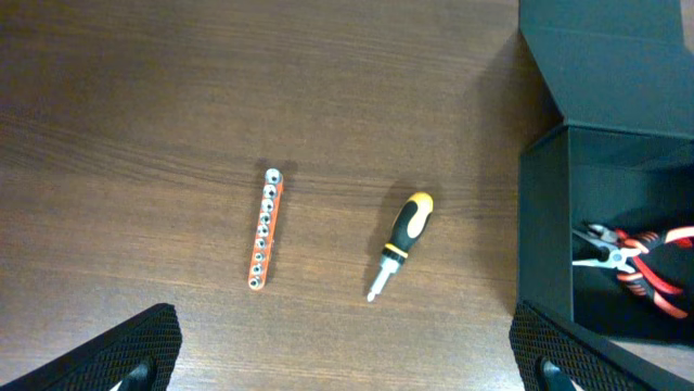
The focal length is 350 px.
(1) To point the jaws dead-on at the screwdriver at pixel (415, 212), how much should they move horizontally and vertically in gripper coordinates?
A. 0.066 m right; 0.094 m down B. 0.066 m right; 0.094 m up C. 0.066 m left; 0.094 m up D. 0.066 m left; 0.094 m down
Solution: A.
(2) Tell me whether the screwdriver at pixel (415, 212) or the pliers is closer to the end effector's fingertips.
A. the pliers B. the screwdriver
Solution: B.
